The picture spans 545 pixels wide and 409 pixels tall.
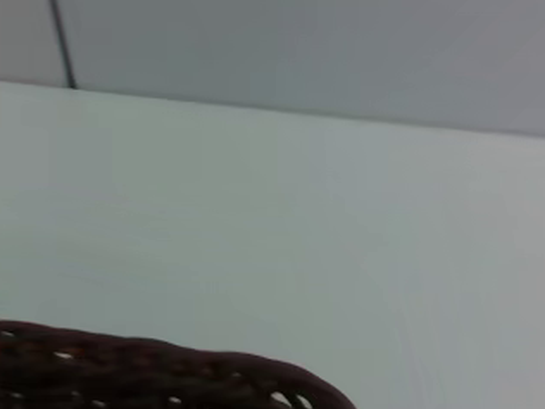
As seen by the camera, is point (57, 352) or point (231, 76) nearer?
point (57, 352)

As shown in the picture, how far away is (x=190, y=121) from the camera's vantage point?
46.8cm

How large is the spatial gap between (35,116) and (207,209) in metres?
0.097

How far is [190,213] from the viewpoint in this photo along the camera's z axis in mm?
435

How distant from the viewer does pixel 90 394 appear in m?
0.286

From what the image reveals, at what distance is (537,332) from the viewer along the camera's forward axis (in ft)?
1.309

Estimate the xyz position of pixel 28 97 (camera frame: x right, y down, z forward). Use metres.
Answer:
(-0.112, -0.049, 0.477)

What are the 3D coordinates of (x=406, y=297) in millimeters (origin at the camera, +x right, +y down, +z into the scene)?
(51, 36, 408)

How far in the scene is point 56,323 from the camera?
40.0 centimetres

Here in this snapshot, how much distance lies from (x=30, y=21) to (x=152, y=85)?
2.40 inches

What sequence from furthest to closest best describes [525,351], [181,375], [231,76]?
[231,76]
[525,351]
[181,375]

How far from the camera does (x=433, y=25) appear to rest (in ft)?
1.399

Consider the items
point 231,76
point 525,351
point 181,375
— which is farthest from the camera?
point 231,76

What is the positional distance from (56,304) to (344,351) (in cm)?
11.4

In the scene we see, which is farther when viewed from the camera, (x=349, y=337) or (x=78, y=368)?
(x=349, y=337)

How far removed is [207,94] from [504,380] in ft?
0.605

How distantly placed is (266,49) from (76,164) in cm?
9.6

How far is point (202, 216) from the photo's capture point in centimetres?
43.4

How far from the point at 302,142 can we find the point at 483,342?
4.76 inches

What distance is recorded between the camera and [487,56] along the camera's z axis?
0.434m

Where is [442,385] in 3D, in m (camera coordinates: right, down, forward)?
(0.061, 0.066, 0.384)

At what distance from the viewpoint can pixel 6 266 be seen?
417 millimetres

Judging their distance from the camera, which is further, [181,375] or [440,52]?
[440,52]
